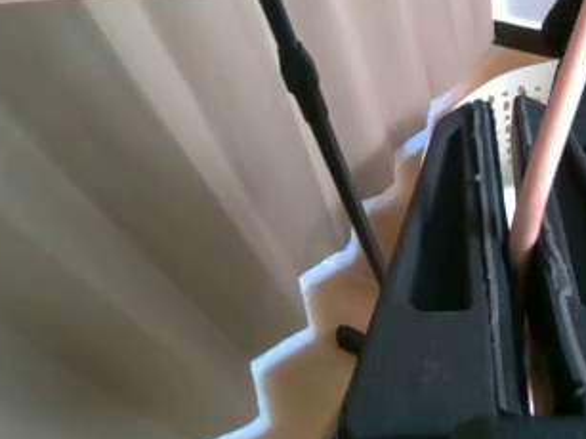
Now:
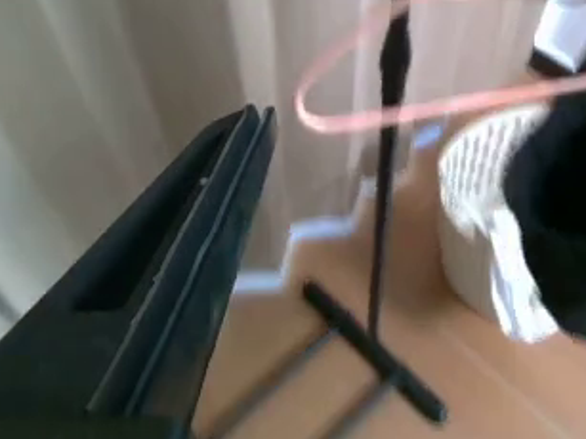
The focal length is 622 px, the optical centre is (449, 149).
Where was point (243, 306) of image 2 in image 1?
[284, 375]
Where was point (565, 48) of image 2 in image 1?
[518, 12]
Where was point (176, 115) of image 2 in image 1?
[123, 213]
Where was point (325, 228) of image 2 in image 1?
[340, 270]
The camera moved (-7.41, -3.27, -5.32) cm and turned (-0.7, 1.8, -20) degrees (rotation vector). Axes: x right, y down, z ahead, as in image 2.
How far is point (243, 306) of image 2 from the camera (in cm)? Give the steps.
In image 1: (284, 375)
Lens distortion: small
Corrected for the turn = (284, 375) rotated by (0.7, -1.8, 20) degrees = (197, 295)
Shift in x = 197 - 243 = -46 px
Pixels from centre = 197 - 449 = -252 px
Depth = (focal length × move right - pixels from centre × move ahead) / shift = (622 × (-7.41) - (-252) × (-5.32)) / (-46) = (-4609.02 - 1340.64) / (-46) = -5949.66 / (-46) = 129.3 cm
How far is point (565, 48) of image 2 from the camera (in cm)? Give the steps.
In image 1: (518, 12)
Lens distortion: small
Corrected for the turn = (518, 12) rotated by (0.7, -1.8, 20) degrees = (543, 33)
Shift in x = 543 - 565 = -22 px
Pixels from centre = 543 - 449 = 94 px
Depth = (focal length × move right - pixels from centre × move ahead) / shift = (622 × (-7.41) - 94 × (-5.32)) / (-22) = (-4609.02 - (-500.08)) / (-22) = -4108.94 / (-22) = 186.8 cm
